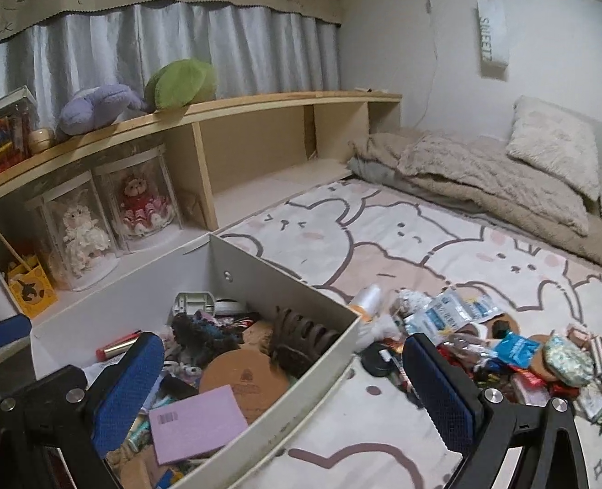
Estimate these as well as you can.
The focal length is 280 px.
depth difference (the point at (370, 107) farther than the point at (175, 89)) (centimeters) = 81.9
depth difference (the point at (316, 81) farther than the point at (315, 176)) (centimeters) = 18.8
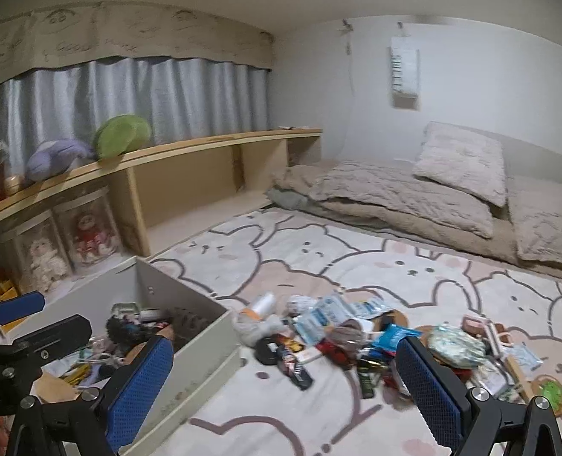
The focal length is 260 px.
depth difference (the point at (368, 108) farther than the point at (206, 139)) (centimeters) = 40.9
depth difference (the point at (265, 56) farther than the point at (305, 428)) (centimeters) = 100.8
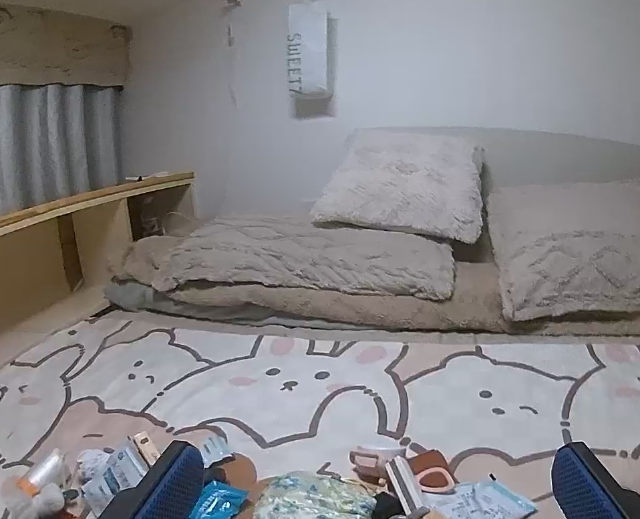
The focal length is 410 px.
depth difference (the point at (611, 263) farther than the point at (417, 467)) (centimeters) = 28.7
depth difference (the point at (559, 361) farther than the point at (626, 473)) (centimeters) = 25.8
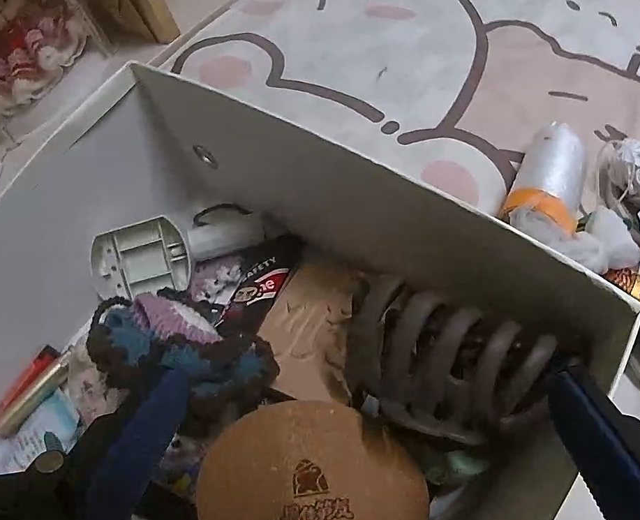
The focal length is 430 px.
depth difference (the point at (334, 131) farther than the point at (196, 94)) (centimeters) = 12.7
